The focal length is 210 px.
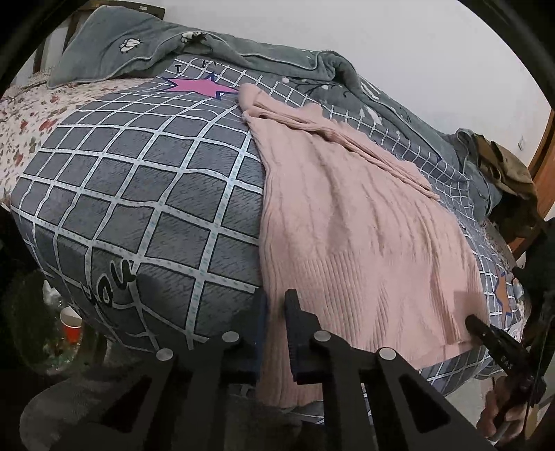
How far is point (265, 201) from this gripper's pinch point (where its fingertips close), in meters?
0.068

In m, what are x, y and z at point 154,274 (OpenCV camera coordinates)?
(-0.072, 0.020, 0.113)

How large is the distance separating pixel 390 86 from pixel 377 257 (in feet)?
3.286

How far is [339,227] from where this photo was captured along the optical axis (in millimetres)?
157

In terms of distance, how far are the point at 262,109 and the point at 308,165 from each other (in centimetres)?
12.6

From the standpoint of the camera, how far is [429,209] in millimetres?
236

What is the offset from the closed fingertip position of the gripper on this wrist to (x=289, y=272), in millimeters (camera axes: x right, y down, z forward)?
(10, -16, 0)

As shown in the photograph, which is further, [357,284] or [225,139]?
[225,139]

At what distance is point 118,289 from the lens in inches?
4.18

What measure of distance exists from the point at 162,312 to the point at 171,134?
0.154m

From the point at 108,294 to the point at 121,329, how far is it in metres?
0.026

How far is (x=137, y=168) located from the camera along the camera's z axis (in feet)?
0.455

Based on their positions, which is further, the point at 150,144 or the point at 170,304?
the point at 150,144

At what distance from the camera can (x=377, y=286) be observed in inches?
5.71

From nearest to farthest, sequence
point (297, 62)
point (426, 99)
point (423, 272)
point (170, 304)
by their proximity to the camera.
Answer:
point (170, 304) < point (423, 272) < point (297, 62) < point (426, 99)

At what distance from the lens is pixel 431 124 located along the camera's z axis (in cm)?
73.5

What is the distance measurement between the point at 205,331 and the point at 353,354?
84 mm

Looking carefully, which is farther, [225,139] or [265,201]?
[225,139]

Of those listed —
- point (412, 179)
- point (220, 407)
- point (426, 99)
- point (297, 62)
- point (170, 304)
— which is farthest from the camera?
point (426, 99)

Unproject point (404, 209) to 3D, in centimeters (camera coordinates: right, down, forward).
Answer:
(14.5, -3.6, 20.4)

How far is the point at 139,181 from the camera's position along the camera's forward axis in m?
0.135

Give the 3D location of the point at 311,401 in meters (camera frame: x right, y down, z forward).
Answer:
(0.023, 0.099, 0.103)

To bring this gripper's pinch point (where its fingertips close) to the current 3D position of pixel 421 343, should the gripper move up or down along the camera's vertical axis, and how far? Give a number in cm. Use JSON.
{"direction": "down", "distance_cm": 5.5}

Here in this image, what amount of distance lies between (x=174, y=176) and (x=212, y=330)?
11.4 cm

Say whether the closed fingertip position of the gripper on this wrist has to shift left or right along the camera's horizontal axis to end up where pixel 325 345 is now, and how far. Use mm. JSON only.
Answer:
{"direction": "right", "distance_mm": 19}

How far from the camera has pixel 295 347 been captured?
7.4 cm

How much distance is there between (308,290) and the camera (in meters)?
0.129
